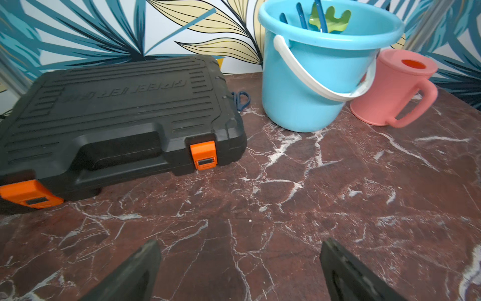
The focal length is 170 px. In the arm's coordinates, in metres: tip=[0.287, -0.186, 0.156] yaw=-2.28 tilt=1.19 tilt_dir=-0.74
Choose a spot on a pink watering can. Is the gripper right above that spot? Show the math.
Pink watering can: at (382, 95)
Going straight down, the gripper lands at: (232, 279)
Gap right in the image ≈ 0.298 m
Gap up in the image ≈ 0.277 m
Image right, in the arm's axes = (cos(yaw), sin(yaw)) = (cos(-2.28), sin(-2.28)) = (-0.651, -0.759)
Image up, in the arm's axes = (-sin(yaw), cos(yaw)) = (0.759, -0.651)
Move = gap right × image right + gap up × image up = 0.298 × (-0.651, -0.759) + 0.277 × (0.759, -0.651) = (0.016, -0.407) m
Goal = tip + move = (0.287, -0.186) + (0.016, -0.407) = (0.303, -0.593) m
Length of the move = √(0.016² + (-0.407)²) = 0.407 m
Lined up (within 0.02 m)? 0.407 ≥ 0.02, so no
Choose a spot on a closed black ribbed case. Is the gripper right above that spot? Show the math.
Closed black ribbed case: at (117, 104)
Going straight down, the gripper lands at: (232, 279)
Gap right in the image ≈ -0.202 m
Gap up in the image ≈ 0.218 m
Image right, in the arm's axes = (cos(yaw), sin(yaw)) = (cos(-2.28), sin(-2.28)) = (-0.651, -0.759)
Image up, in the arm's axes = (-sin(yaw), cos(yaw)) = (0.759, -0.651)
Move = gap right × image right + gap up × image up = -0.202 × (-0.651, -0.759) + 0.218 × (0.759, -0.651) = (0.297, 0.011) m
Goal = tip + move = (0.287, -0.186) + (0.297, 0.011) = (0.584, -0.175) m
Length of the move = √(0.297² + 0.011²) = 0.297 m
Lined up (within 0.02 m)? 0.297 ≥ 0.02, so no
